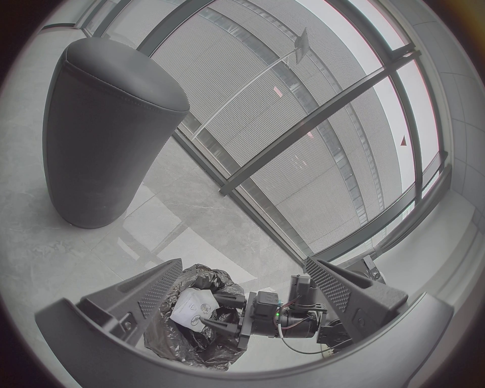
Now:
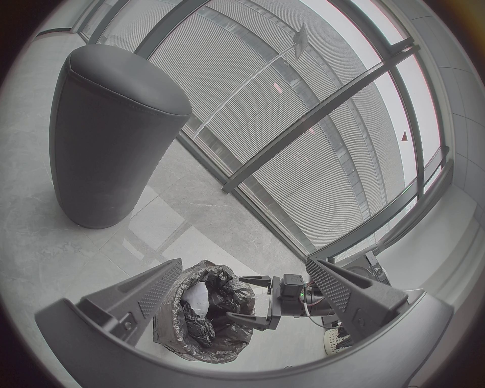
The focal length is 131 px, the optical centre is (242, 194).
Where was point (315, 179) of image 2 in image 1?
[313, 183]
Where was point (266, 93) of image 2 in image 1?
[265, 96]
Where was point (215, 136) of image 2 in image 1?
[213, 138]
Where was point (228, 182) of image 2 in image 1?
[225, 184]
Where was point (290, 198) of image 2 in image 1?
[288, 201]
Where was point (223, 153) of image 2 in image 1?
[221, 155]
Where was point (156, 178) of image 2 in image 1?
[153, 179]
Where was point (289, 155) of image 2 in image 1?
[288, 159]
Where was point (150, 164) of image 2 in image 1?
[145, 162]
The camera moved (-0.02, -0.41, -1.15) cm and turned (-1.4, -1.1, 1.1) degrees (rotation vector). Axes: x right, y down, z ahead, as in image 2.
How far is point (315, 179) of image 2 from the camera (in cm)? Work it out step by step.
In image 1: (313, 183)
Lens distortion: too large to triangulate
Estimated depth ≈ 104.8 cm
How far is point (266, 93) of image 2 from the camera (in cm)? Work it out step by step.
In image 1: (265, 96)
Lens distortion: too large to triangulate
Estimated depth ≈ 79.5 cm
